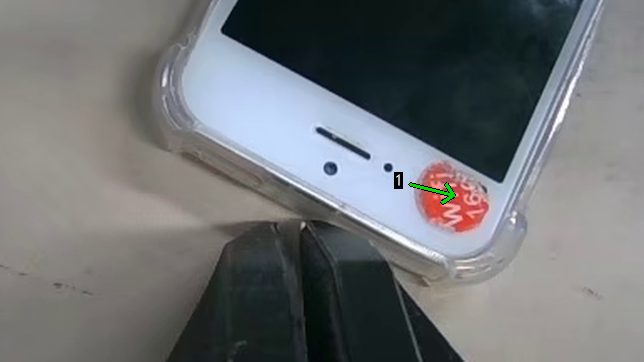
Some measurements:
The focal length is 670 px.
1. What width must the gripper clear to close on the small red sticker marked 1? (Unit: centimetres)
~1.1 cm
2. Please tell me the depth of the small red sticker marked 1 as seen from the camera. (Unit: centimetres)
~10.2 cm
